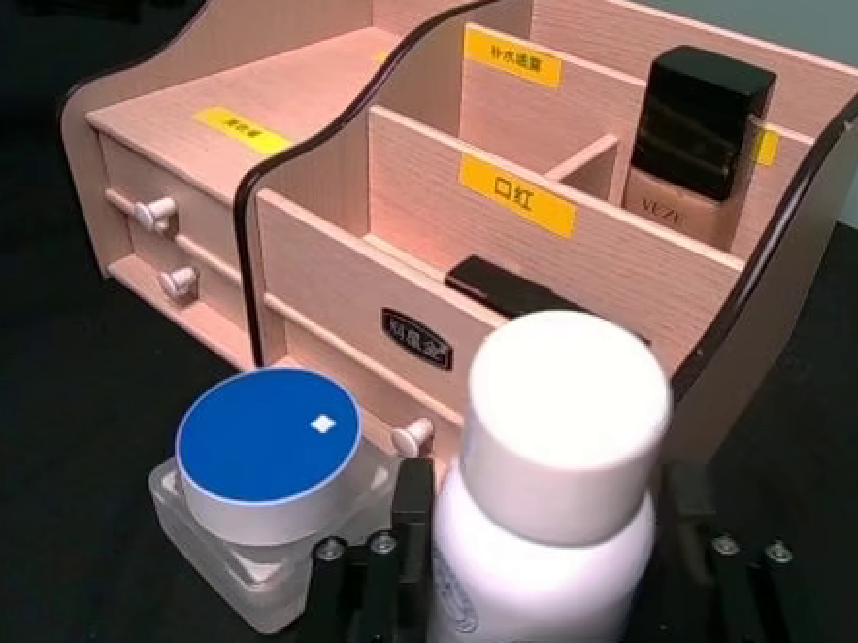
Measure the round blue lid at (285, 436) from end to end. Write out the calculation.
Real size ≈ 5.3 cm
Opposite edges: (177, 436), (360, 436)
Size in pixels = 360 - 177 = 183 px
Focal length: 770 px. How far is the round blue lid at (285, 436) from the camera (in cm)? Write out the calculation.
Distance from the camera = focal length * real size / size in pixels = 770 * 5.3 / 183 = 22.3 cm
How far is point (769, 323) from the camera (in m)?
0.279
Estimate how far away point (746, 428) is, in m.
0.318
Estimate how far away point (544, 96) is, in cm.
32.2
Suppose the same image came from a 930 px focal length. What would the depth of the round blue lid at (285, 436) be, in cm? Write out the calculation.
Distance from the camera = focal length * real size / size in pixels = 930 * 5.3 / 183 = 26.9 cm
